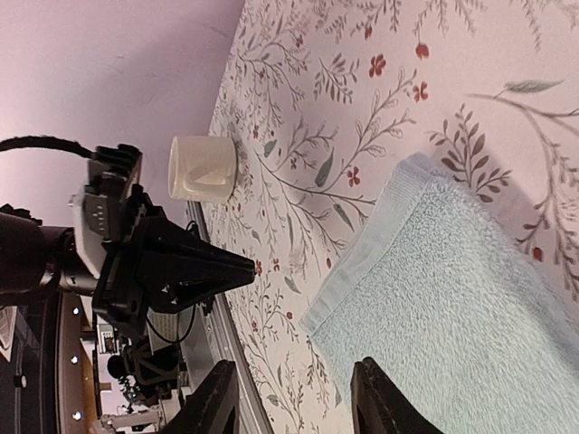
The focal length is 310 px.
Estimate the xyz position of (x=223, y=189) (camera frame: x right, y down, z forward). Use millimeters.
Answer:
(-93, -35, 422)

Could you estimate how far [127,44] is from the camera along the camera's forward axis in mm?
458

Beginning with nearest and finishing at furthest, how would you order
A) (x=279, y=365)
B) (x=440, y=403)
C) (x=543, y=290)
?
1. (x=543, y=290)
2. (x=440, y=403)
3. (x=279, y=365)

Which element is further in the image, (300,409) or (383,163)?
(300,409)

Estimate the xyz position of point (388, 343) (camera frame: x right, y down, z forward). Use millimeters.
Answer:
(55, 72, 158)

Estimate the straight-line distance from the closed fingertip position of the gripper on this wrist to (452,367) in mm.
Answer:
80

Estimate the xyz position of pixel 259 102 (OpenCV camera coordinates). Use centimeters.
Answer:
(-3.9, -13.9, 36.3)

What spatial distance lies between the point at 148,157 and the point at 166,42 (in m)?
0.259

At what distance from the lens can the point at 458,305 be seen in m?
0.122

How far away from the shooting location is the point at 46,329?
3259mm

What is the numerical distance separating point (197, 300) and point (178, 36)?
50.4 cm

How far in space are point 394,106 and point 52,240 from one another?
0.875ft

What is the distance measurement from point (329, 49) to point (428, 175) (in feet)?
0.534

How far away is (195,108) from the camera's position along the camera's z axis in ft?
1.980

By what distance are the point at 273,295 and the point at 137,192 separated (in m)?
0.176

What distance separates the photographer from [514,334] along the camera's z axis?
0.312ft

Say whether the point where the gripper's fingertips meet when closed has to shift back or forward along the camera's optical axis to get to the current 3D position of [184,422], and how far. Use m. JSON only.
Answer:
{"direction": "back", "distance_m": 0.036}

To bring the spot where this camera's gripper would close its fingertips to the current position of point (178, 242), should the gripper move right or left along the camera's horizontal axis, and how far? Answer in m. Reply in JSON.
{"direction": "left", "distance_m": 0.078}

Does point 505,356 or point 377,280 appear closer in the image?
point 505,356

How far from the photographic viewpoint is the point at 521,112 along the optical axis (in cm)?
10.5

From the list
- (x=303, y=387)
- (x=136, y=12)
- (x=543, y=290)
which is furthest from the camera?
(x=136, y=12)

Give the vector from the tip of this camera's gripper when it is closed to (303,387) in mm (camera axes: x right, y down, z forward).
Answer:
(11, 110, 166)

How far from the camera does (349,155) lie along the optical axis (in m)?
0.214

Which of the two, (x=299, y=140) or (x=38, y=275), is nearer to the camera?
(x=38, y=275)

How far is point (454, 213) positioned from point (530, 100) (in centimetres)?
6.4

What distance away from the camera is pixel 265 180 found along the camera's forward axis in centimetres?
33.9

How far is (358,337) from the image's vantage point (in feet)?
0.591
